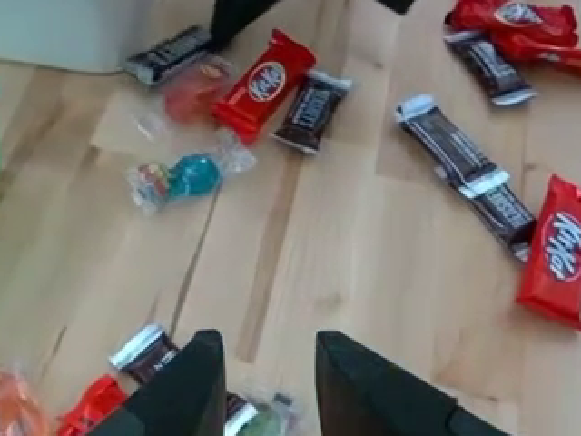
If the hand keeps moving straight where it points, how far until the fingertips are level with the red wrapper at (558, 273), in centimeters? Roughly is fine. 19 cm.
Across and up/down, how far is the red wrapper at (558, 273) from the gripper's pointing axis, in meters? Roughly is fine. 0.17 m right, then 0.06 m down.
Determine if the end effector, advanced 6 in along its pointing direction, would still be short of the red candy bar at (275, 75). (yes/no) Yes.
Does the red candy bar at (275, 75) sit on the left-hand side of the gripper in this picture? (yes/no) No.
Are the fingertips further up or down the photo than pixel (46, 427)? Up.
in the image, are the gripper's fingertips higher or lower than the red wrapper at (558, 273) Lower.
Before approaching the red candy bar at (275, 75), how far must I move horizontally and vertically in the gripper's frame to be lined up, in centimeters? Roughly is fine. 3 cm right, then 3 cm up.
